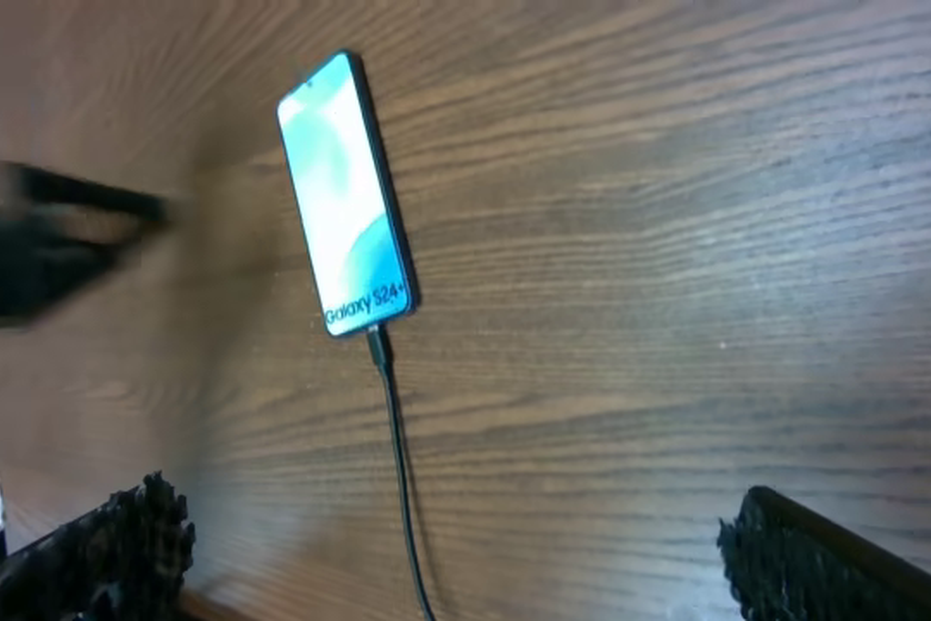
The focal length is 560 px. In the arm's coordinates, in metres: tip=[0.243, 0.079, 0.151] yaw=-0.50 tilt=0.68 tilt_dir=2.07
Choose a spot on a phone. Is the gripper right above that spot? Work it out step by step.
Phone: at (356, 240)
Where the gripper would land: (693, 368)
Gap right in the picture ~ -0.187 m
Gap up in the picture ~ 0.054 m
Picture right, in the arm's axes = (cos(yaw), sin(yaw)) = (cos(-0.50), sin(-0.50)) = (0.878, -0.479)
Picture up, in the arm's axes = (-sin(yaw), cos(yaw)) = (0.479, 0.878)
Move = gap right * picture right + gap up * picture up = -0.187 * (0.878, -0.479) + 0.054 * (0.479, 0.878) = (-0.138, 0.137) m
Target = tip + move = (0.243, 0.079) + (-0.138, 0.137) = (0.105, 0.216) m
Length of the move = sqrt((-0.138)**2 + 0.137**2) = 0.194 m
Lined up (within 0.02 m)? 0.194 >= 0.02, so no
